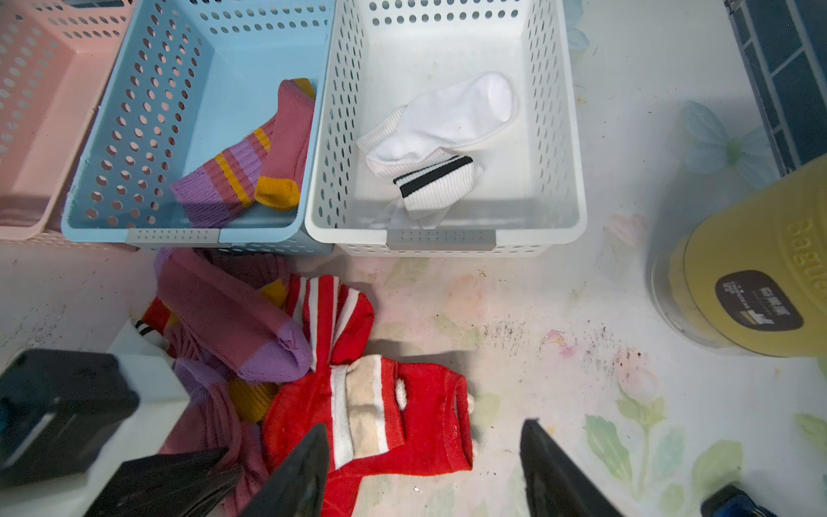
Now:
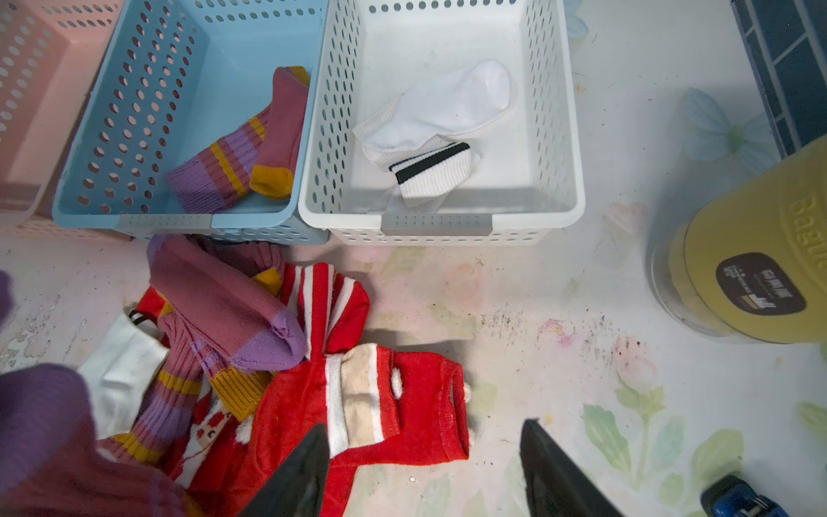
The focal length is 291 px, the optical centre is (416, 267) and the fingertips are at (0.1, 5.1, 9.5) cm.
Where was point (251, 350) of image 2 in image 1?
[258, 362]
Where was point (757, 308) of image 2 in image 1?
[755, 324]
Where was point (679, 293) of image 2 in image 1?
[679, 306]
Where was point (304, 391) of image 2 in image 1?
[309, 402]
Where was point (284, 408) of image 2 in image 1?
[291, 419]
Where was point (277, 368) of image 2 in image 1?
[283, 379]
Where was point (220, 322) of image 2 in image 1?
[227, 334]
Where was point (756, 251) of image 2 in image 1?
[754, 269]
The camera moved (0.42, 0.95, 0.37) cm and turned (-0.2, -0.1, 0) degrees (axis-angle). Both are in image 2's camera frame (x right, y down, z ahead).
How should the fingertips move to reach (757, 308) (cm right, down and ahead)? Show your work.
Match in image 1: (755, 324)
Lens distortion: small, but non-square pixels can throw off triangulation
Depth by eye ≈ 18.6 cm
Right of the camera ≈ 21.9 cm
Down from the camera ≈ 2.4 cm
Offset = (right, down, depth) − fingertips = (21.9, 2.4, 18.6) − (0.1, 5.1, 9.5) = (21.8, -2.7, 9.1) cm
Between the fingers? no
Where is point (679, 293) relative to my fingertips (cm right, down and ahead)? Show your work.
Match in image 1: (679, 306)
Lens distortion: small, but non-square pixels can throw off triangulation
Depth by eye ≈ 24.0 cm
Right of the camera = (x − centre x) × depth ÷ focal length = (679 − 416) × 24.0 ÷ 291 = 21.7 cm
Down from the camera = (y − centre y) × depth ÷ focal length = (293 − 267) × 24.0 ÷ 291 = 2.1 cm
Offset = (right, down, depth) − fingertips = (21.7, 2.1, 24.0) − (0.1, 5.1, 9.5) = (21.6, -3.0, 14.5) cm
Between the fingers? no
